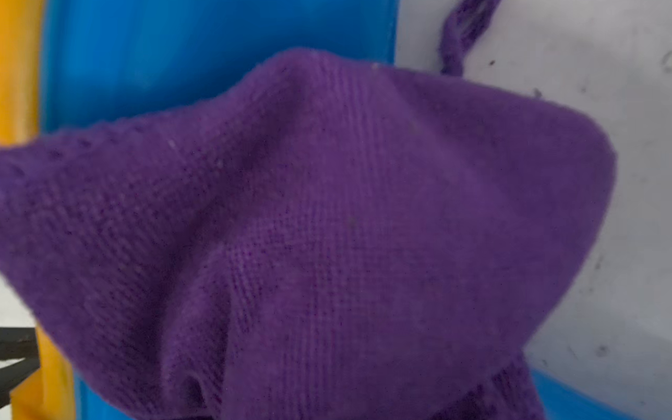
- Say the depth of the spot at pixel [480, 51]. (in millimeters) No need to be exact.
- 109 mm
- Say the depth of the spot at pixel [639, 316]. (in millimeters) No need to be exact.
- 105 mm
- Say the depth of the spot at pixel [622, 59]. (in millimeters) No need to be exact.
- 103 mm
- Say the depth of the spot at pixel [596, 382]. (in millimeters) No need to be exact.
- 108 mm
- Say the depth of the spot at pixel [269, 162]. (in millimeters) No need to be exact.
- 60 mm
